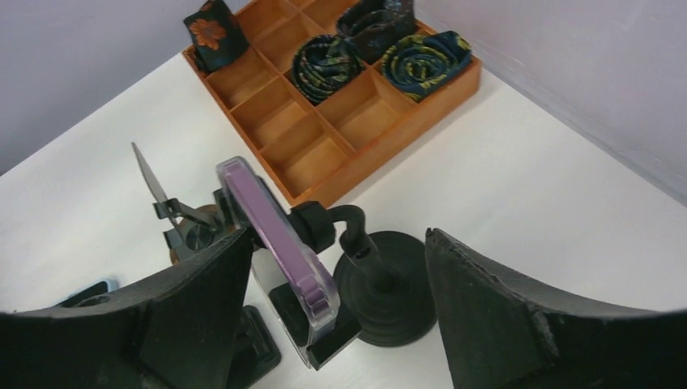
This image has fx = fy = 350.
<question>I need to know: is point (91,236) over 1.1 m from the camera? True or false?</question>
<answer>false</answer>
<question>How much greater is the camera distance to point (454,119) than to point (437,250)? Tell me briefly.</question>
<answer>Looks like 0.283 m.</answer>
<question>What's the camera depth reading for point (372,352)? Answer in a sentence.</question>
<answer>It's about 0.328 m away.</answer>
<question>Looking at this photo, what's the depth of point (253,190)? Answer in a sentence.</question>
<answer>I'd say 0.130 m.</answer>
